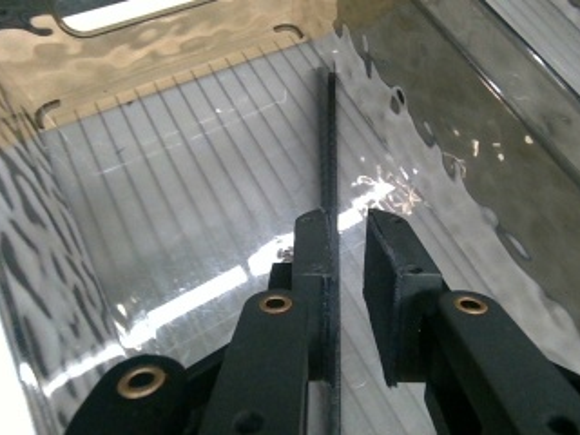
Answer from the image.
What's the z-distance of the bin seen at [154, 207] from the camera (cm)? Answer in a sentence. Looking through the camera, the bin seen at [154, 207] is about 18 cm away.
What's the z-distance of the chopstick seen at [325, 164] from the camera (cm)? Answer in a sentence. Looking through the camera, the chopstick seen at [325, 164] is about 20 cm away.
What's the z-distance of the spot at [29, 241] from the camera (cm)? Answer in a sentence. Looking through the camera, the spot at [29, 241] is about 12 cm away.
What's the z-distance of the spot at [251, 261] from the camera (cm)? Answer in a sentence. Looking through the camera, the spot at [251, 261] is about 18 cm away.
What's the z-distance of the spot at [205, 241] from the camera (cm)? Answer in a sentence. Looking through the camera, the spot at [205, 241] is about 18 cm away.
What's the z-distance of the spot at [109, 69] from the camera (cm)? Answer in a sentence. Looking through the camera, the spot at [109, 69] is about 20 cm away.
